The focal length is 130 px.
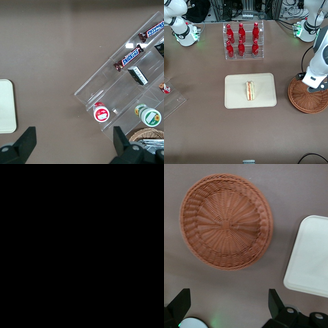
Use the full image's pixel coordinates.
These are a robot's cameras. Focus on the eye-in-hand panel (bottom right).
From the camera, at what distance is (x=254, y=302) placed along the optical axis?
54.1 centimetres

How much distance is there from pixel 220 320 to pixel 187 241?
0.403 m

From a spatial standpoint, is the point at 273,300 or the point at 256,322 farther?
the point at 256,322

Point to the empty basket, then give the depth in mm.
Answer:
(226, 221), 434 mm

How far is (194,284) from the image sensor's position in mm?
557

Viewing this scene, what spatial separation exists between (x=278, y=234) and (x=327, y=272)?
0.210 metres

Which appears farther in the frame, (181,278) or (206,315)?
(206,315)

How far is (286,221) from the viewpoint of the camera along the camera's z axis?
422 millimetres

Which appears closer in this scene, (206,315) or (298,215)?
(298,215)

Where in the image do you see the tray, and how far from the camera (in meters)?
(318, 256), 0.443 meters

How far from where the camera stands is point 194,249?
1.458 ft

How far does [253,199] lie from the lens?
386mm

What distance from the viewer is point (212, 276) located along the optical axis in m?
0.531

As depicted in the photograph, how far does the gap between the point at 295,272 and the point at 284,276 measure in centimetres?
4.2

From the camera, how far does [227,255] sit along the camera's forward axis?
0.476m

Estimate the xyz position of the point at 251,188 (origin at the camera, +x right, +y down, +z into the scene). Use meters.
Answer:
(0.013, -0.152, 0.352)

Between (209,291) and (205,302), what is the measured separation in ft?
0.226

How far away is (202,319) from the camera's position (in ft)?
2.024

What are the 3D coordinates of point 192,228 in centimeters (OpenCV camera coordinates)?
(-18.4, -6.0, 44.6)
